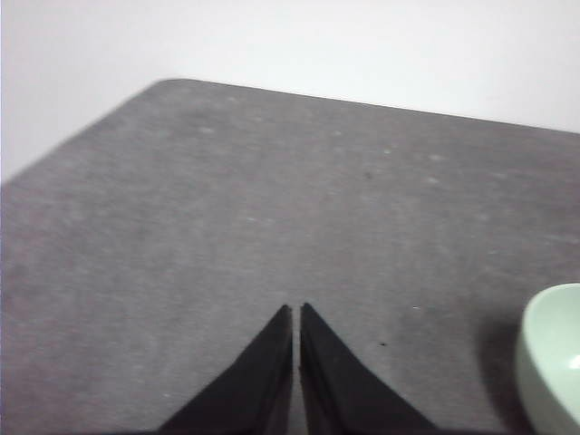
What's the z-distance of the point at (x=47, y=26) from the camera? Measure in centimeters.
65.8
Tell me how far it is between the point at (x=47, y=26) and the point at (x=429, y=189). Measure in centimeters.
64.2
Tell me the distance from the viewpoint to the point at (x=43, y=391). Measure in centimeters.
21.8
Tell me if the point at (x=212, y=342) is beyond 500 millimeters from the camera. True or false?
false
